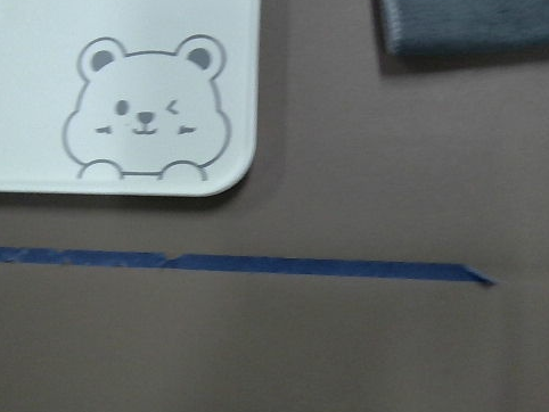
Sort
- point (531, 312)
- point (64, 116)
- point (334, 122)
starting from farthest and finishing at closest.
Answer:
1. point (64, 116)
2. point (334, 122)
3. point (531, 312)

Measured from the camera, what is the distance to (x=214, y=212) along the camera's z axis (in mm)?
329

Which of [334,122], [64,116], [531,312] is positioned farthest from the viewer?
[64,116]

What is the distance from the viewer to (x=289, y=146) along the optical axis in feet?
1.077

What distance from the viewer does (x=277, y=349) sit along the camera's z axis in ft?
1.020

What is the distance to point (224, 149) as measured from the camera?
0.333 meters

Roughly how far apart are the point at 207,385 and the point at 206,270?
6.8 cm

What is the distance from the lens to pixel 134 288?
0.329 meters

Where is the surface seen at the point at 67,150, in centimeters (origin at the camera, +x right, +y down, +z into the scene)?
(-13.7, -3.7, 34.8)

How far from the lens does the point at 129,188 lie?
0.334 metres

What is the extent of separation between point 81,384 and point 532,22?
0.344 meters

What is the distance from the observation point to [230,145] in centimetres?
33.3

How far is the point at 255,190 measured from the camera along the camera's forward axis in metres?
0.327

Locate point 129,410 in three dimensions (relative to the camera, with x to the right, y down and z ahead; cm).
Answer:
(-8.7, 12.3, 31.8)

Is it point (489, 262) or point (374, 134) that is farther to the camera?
point (374, 134)

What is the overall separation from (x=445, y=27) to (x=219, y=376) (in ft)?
0.799

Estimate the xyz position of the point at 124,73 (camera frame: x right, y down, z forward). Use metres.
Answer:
(-0.100, -0.089, 0.352)

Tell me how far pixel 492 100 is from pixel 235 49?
0.535 feet

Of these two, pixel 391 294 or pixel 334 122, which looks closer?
pixel 391 294

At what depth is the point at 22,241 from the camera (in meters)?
0.344

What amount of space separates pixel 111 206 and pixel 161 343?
0.093m

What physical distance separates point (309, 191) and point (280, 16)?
0.389 feet

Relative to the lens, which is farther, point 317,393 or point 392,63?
point 392,63
